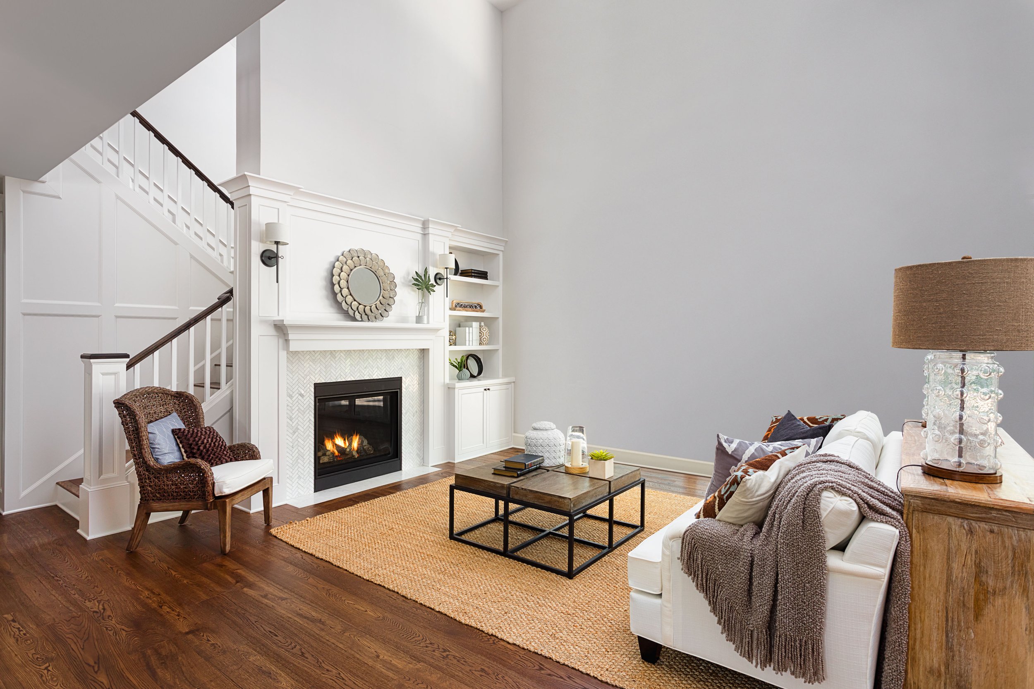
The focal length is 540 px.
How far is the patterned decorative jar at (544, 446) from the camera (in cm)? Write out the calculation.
Endpoints: (544, 420), (544, 466)
Real span: about 29.3 cm
Apparent span = 466 - 420 = 46 px
Distance from the camera = focal length * real span / apparent span = 540 * 29.3 / 46 = 344.0 cm
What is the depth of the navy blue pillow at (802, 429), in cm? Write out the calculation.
Endpoints: (771, 431), (832, 425)
Real span: about 33.6 cm
Apparent span = sqrt((832 - 771)^2 + (431 - 425)^2) = 61 px
Distance from the camera = focal length * real span / apparent span = 540 * 33.6 / 61 = 297.4 cm
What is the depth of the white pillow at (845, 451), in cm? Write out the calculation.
Endpoints: (818, 450), (875, 472)
Real span: about 24.2 cm
Apparent span = sqrt((875 - 818)^2 + (472 - 450)^2) = 61 px
Distance from the camera = focal length * real span / apparent span = 540 * 24.2 / 61 = 214.2 cm
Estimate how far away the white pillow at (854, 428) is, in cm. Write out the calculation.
Endpoints: (825, 437), (881, 451)
Real span: about 27.5 cm
Apparent span = sqrt((881 - 825)^2 + (451 - 437)^2) = 58 px
Distance from the camera = focal length * real span / apparent span = 540 * 27.5 / 58 = 256.0 cm
